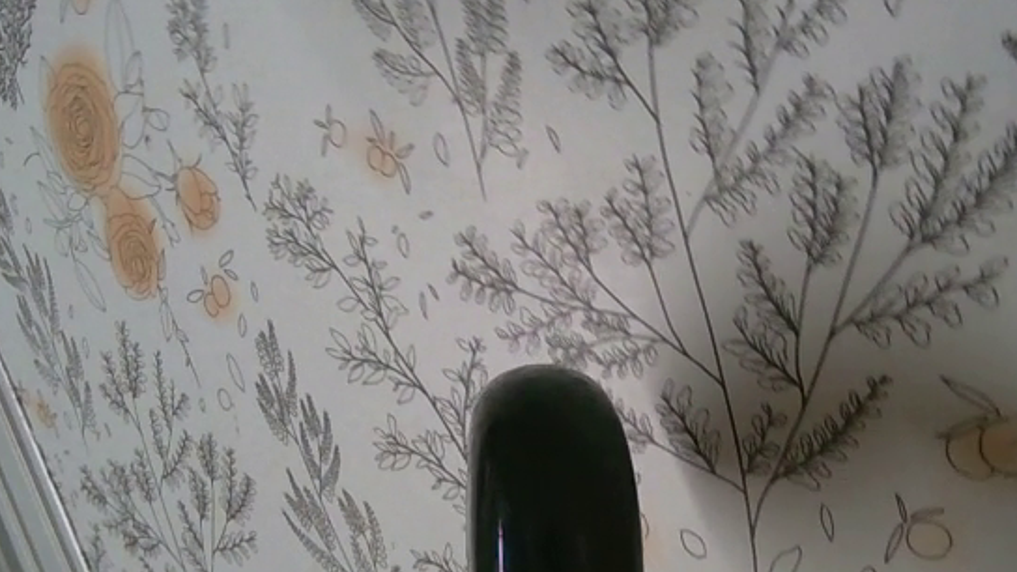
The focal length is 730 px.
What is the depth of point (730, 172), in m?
0.123
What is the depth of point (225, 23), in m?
0.179
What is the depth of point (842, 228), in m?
0.116
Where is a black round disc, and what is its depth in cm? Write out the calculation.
Position in the image: (556, 554)
Edge pixels: (469, 558), (641, 551)
Span in the image = sqrt((641 - 469)^2 + (558 - 551)^2) = 172 px
Physical span: about 2.0 cm
Distance = focal length * physical span / span in the image = 730 * 2.0 / 172 = 8.5 cm
